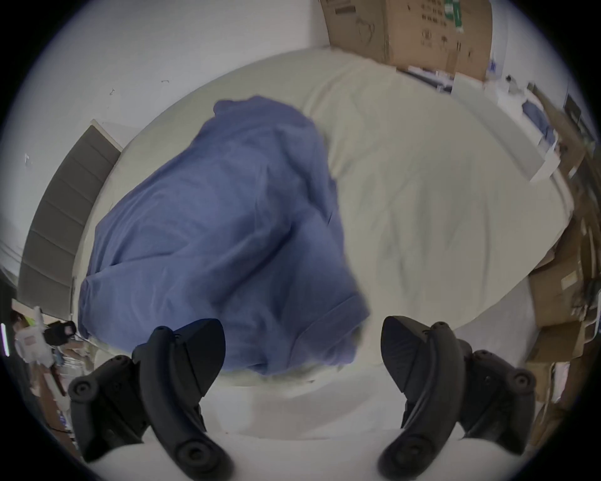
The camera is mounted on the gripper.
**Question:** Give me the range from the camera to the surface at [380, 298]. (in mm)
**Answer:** The camera is 132 millimetres from the surface at [380, 298].

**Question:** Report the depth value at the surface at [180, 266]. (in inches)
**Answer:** 8.5 inches or so.

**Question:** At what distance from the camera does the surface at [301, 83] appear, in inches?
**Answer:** 12.0 inches from the camera.

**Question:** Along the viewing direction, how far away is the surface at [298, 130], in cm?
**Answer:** The surface at [298, 130] sits about 19.2 centimetres away.

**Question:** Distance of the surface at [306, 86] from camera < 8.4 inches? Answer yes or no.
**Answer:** No.

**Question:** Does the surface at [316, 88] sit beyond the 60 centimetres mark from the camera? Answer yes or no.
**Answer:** No.

